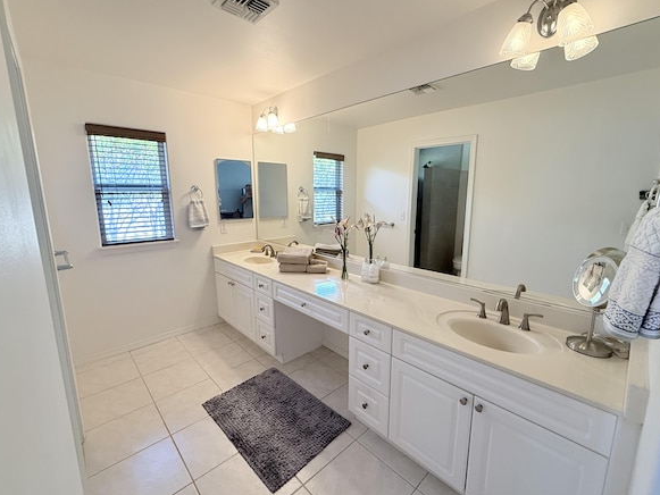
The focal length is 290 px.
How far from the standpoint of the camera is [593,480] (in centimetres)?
100

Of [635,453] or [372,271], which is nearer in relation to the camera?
[635,453]

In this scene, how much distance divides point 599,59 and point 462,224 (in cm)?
98

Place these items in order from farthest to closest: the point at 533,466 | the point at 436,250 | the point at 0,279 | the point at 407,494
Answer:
the point at 436,250 > the point at 407,494 > the point at 533,466 > the point at 0,279

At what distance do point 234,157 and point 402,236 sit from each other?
204 centimetres

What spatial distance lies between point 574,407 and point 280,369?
1.98 m

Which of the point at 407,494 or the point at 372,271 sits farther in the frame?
the point at 372,271

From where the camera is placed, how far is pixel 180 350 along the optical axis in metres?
2.76

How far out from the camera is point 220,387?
2.25m

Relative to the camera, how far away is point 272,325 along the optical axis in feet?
7.98

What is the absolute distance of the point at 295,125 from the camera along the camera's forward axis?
2.78 m

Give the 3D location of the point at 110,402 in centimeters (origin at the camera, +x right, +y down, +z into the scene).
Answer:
(-156, 110, 210)

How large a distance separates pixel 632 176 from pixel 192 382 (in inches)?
117

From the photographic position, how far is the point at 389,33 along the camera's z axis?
1.72 metres

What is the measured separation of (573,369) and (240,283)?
2.42 meters

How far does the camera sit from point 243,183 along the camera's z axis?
10.5 ft

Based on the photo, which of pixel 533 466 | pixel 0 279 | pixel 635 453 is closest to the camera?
pixel 0 279

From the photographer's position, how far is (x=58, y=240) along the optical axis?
7.48ft

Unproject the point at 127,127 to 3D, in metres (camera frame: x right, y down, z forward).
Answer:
(-1.71, -1.02, 2.45)

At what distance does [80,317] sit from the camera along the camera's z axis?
2463 millimetres

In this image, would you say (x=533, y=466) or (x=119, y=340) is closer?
(x=533, y=466)

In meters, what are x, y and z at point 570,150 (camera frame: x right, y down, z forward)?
(1.19, -0.48, 1.43)

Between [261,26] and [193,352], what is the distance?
8.67 ft
